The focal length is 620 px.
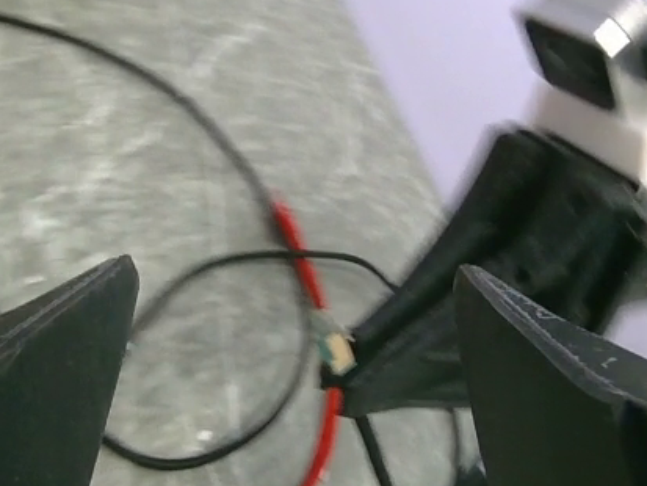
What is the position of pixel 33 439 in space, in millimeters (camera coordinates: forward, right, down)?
(100, -47, 32)

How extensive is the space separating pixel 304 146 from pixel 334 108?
0.107 m

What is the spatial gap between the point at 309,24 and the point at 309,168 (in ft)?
0.827

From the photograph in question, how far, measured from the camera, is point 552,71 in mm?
227

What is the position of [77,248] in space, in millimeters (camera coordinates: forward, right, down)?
(383, -154, 3)

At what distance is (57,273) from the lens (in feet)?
1.200

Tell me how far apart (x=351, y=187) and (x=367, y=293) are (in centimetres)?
12.9

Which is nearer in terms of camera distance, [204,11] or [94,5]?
[94,5]

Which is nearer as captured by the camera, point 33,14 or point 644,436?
point 644,436

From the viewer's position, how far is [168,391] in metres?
0.389

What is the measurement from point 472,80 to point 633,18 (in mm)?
668

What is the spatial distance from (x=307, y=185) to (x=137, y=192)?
0.206 meters

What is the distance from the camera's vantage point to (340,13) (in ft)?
2.820

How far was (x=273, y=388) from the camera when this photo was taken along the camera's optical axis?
0.456m

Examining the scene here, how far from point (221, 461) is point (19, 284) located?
0.543 ft

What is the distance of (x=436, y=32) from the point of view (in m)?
0.854

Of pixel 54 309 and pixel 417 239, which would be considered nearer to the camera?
pixel 54 309

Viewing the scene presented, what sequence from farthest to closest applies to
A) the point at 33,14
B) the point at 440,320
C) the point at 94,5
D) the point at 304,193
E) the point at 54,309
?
the point at 304,193 > the point at 94,5 > the point at 33,14 > the point at 440,320 > the point at 54,309

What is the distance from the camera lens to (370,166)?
0.722 m

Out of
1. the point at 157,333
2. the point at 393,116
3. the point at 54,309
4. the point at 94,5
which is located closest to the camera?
the point at 54,309

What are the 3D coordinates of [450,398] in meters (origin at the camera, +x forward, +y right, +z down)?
(0.238, 0.048, 0.059)

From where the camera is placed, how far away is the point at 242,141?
556 millimetres

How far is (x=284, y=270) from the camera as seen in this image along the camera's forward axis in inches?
20.56
